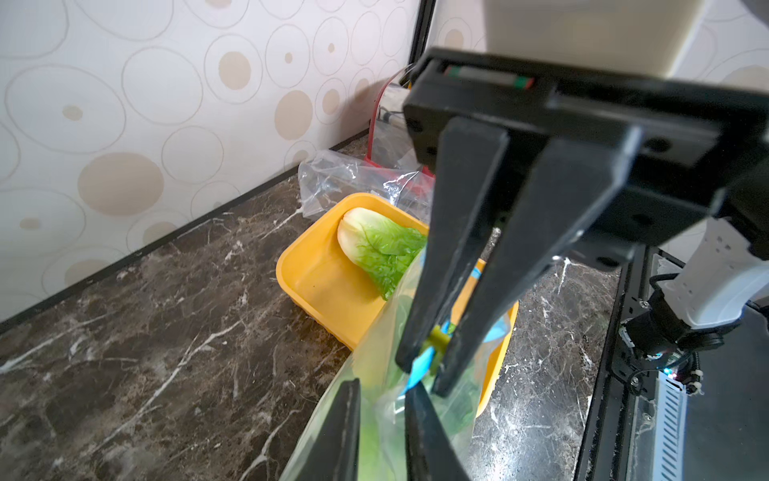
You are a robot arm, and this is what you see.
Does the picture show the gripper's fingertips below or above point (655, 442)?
Above
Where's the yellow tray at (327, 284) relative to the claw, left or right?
Left
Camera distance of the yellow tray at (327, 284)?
47.7 cm
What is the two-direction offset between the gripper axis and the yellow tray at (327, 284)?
Left: 9.6 cm and down: 19.4 cm
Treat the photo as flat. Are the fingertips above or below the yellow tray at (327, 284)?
Below
